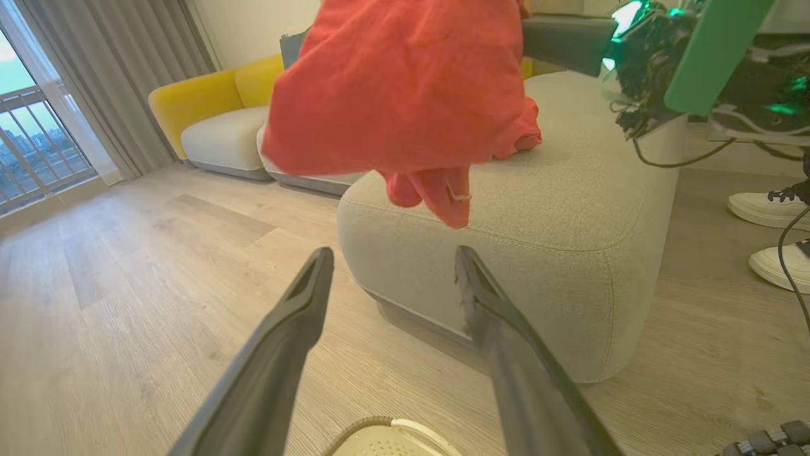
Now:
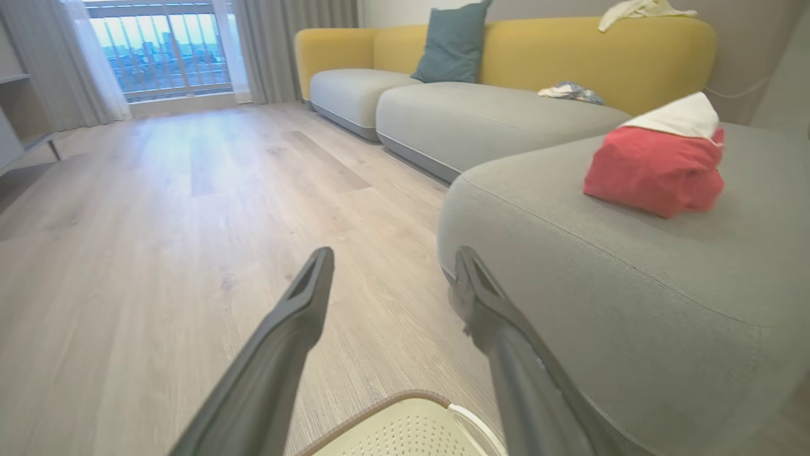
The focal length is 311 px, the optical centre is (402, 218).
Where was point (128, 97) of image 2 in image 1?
out of view
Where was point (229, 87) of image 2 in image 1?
[92, 172]
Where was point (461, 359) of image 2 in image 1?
[405, 364]
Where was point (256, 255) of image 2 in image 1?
[171, 347]
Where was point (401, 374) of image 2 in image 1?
[353, 405]
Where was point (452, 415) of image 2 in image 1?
[398, 429]
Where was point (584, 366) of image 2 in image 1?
hidden
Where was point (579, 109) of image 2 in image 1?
hidden
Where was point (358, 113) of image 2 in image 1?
[241, 157]
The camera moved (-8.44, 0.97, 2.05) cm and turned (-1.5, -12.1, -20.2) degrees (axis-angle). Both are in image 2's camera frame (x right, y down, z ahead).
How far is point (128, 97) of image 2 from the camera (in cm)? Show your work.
Match in image 1: out of view, so can't triangulate
Depth ≈ 285.3 cm
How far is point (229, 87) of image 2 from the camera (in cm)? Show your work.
Match in image 1: (92, 172)
Lens distortion: too large to triangulate
Depth ≈ 327.1 cm
